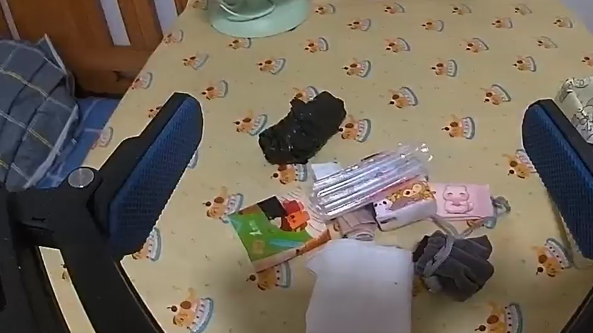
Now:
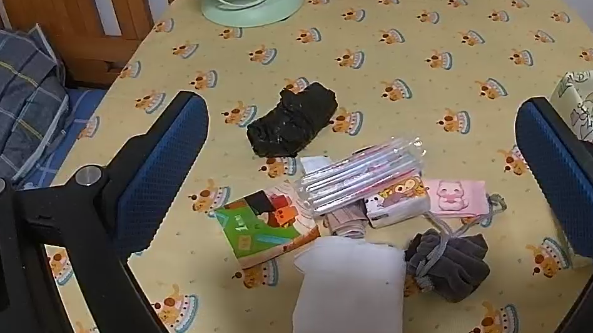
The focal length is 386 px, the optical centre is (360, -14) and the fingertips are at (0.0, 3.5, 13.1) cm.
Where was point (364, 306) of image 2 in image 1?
[374, 306]
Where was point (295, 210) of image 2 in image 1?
[307, 214]
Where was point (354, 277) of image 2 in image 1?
[364, 278]
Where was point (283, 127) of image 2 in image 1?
[293, 135]
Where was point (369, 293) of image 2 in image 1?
[379, 294]
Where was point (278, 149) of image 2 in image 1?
[289, 156]
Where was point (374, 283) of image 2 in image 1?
[383, 283]
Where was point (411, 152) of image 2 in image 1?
[417, 158]
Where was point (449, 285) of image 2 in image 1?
[455, 285]
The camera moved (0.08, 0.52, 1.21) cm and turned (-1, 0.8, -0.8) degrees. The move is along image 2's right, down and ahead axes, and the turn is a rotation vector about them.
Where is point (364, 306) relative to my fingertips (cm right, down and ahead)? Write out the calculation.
In image 1: (374, 306)
Lens distortion: too large to triangulate
Depth ≈ 18.8 cm
Right of the camera ≈ 0.3 cm
Down from the camera ≈ 21.0 cm
From the fingertips = (right, down, depth) - fingertips = (0.3, 21.0, 18.8) - (0.0, 3.5, 13.1) = (0.3, 17.5, 5.7) cm
Between the fingers? no
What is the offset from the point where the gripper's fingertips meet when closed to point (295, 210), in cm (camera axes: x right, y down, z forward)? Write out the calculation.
In image 1: (307, 214)
Lens distortion: too large to triangulate
Depth ≈ 26.5 cm
Right of the camera ≈ -5.2 cm
Down from the camera ≈ 17.7 cm
From the fingertips = (right, down, depth) - fingertips = (-5.2, 17.7, 26.5) - (0.0, 3.5, 13.1) = (-5.2, 14.2, 13.4) cm
Between the fingers? no
